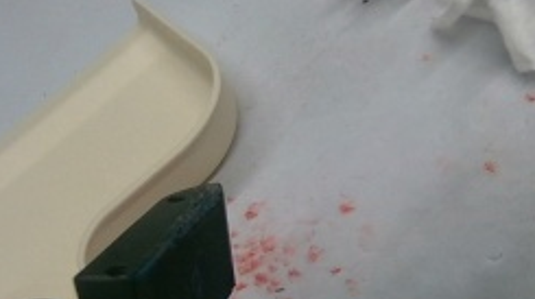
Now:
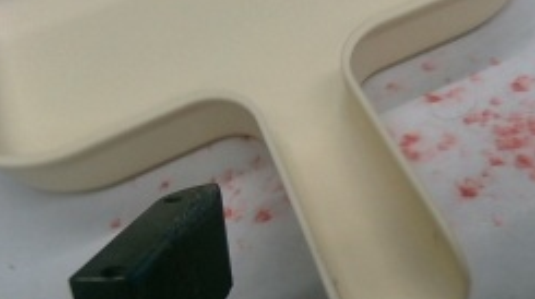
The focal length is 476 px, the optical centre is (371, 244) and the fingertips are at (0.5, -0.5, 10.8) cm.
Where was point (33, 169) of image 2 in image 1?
out of view
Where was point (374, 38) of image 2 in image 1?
[109, 224]
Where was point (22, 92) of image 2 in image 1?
out of view
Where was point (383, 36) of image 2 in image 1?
[118, 218]
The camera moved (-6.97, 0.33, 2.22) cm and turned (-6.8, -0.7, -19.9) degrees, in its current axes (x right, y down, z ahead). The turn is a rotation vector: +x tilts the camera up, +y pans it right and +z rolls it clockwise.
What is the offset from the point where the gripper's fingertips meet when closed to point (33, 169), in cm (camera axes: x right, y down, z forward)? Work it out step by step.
Same point in image 1: out of view, so can't triangulate
Depth by eye ≈ 11.6 cm
Right of the camera = (x - centre x) · depth / focal length = (33 - 371) · 11.6 / 476 = -8.2 cm
Down from the camera = (y - centre y) · depth / focal length = (169 - 244) · 11.6 / 476 = -1.8 cm
From the fingertips = (right, down, depth) - fingertips = (-8.2, -1.8, 11.6) - (0.5, -0.5, 10.8) = (-8.7, -1.3, 0.8) cm
If I closed now, would that point be between the fingertips? no
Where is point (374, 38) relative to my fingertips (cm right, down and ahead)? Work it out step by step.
Same point in image 1: (109, 224)
Lens distortion: small
Corrected for the turn = (109, 224) rotated by (6.8, 0.7, 19.9) degrees = (143, 79)
Disparity in x = 143 - 374 = -231 px
Pixels from centre = 143 - 371 = -228 px
Depth = (focal length · move right - pixels from centre · move ahead) / disparity = (476 · (-6.97) - (-228) · 2.22) / (-231) = (-3317.72 - (-506.16)) / (-231) = -2811.56 / (-231) = 12.2 cm
Right of the camera = (x - centre x) · depth / focal length = (374 - 371) · 12.2 / 476 = 0.1 cm
Down from the camera = (y - centre y) · depth / focal length = (38 - 244) · 12.2 / 476 = -5.3 cm
From the fingertips = (right, down, depth) - fingertips = (0.1, -5.3, 12.2) - (0.5, -0.5, 10.8) = (-0.4, -4.8, 1.4) cm
If I closed now, would that point be between the fingertips? no
